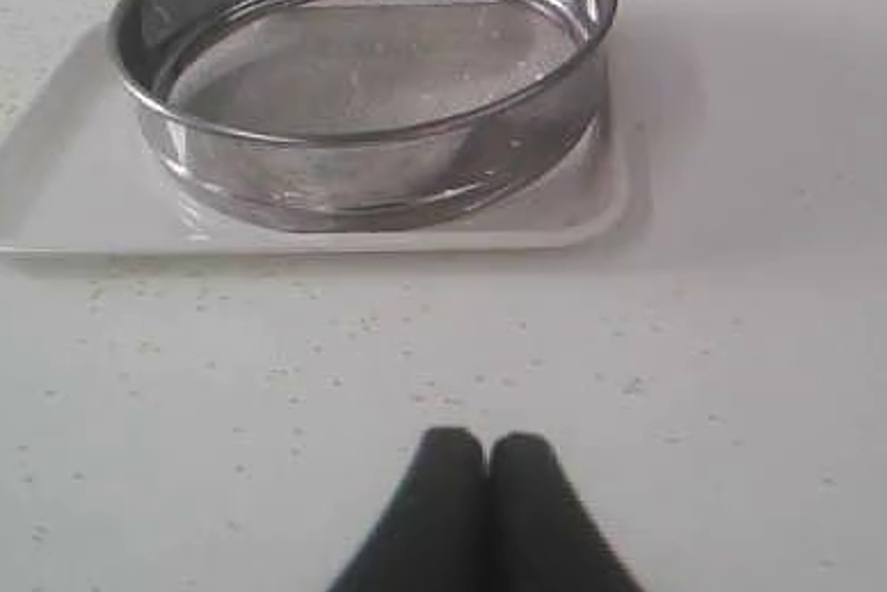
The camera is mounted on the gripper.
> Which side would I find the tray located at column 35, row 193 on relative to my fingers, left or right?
My answer: left.
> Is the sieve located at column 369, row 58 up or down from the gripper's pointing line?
You'd move down.
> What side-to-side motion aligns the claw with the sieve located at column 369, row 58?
Something like 1.9 in to the left.
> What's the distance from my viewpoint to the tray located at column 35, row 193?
It's about 17.9 in away.
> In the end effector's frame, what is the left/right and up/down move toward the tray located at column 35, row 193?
You'd move 7.0 in to the left and 3.1 in down.
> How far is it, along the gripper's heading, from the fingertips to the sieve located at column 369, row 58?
Roughly 16.4 in ahead of the tips.
